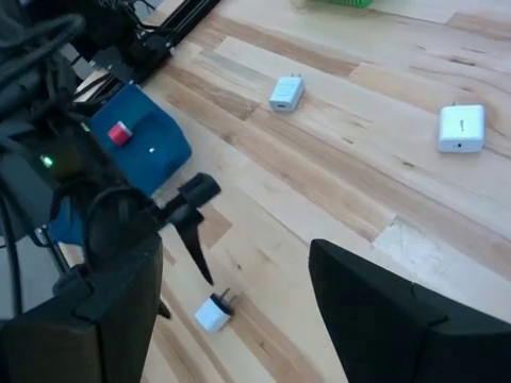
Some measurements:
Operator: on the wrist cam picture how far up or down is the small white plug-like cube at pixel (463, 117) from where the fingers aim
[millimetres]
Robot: up: 3
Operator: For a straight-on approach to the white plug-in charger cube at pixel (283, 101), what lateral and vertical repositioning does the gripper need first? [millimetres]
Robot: right: 103, up: 5
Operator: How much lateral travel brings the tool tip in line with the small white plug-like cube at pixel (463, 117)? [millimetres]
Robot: right: 269
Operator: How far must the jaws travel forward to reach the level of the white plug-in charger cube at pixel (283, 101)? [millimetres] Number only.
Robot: 419
